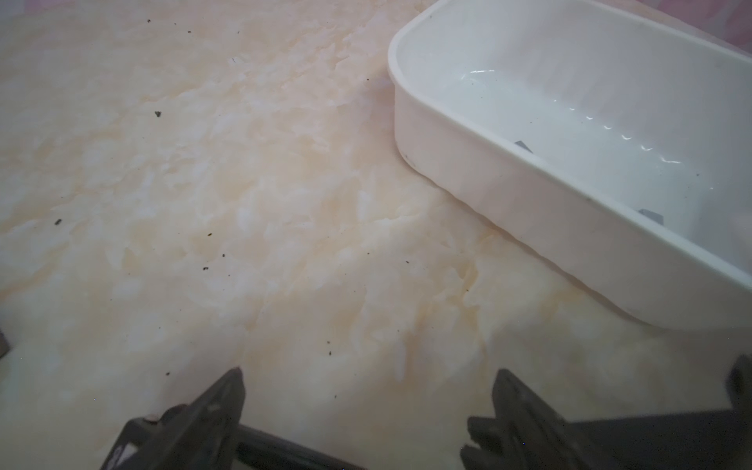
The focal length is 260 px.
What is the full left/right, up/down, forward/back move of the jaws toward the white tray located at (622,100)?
Right 0.200 m, up 0.084 m and forward 0.159 m.
